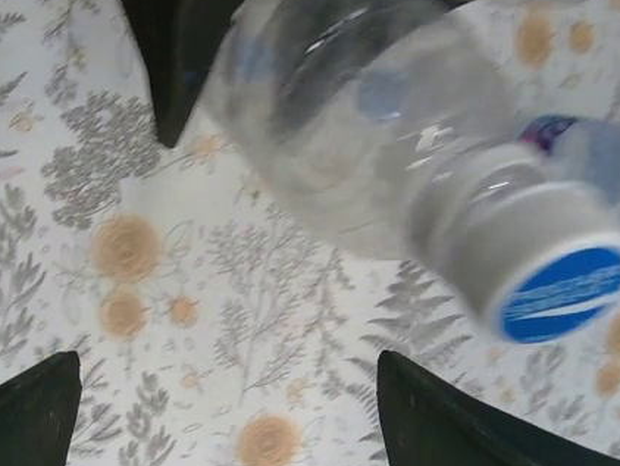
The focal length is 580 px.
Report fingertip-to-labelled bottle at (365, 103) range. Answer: 7.1 centimeters
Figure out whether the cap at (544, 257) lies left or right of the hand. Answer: right
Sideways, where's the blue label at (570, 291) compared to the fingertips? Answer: right: 6.1 centimeters
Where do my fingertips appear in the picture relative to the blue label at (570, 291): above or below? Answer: below
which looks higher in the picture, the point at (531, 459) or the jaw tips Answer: the jaw tips
